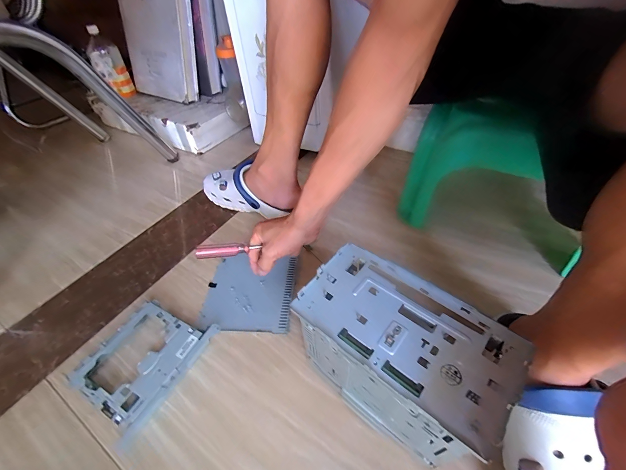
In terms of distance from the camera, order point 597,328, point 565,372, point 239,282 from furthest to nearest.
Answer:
point 239,282 > point 565,372 > point 597,328

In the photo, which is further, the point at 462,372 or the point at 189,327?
the point at 189,327

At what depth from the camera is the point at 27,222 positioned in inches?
28.67

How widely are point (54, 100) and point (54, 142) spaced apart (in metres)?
0.32

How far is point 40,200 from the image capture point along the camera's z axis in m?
0.79

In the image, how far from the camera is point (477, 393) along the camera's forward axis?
0.23m

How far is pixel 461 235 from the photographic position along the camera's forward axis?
1.990ft

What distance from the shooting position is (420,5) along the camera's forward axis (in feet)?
0.84

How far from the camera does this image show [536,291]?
1.526 feet

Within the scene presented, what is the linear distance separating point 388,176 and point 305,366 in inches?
18.78

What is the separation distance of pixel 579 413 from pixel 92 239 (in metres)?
0.85

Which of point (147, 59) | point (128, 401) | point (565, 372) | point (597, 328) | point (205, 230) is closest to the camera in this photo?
point (597, 328)

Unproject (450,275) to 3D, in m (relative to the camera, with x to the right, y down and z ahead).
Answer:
(0.268, 0.080, 0.556)

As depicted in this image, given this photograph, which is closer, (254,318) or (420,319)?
(420,319)

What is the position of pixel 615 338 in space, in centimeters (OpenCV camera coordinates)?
(22.5, 7.7, 21.1)

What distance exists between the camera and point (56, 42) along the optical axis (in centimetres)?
52.3

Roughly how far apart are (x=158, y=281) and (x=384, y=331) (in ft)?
1.47

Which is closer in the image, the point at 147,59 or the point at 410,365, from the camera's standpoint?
the point at 410,365

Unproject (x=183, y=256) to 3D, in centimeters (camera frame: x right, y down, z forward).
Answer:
(-26.5, 4.3, 58.1)

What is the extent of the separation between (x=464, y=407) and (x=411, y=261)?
400mm

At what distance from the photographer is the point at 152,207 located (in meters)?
0.72

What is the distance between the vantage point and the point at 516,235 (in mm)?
572

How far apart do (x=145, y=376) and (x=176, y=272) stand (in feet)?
0.69
